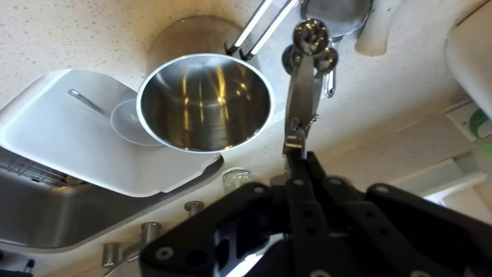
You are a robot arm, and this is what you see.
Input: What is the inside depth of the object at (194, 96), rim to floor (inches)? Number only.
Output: 4.0
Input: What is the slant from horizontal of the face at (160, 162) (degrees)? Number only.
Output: 79
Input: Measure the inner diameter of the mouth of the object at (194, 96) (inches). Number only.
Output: 6.4
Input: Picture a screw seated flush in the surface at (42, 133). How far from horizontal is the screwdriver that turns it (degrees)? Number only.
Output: 9
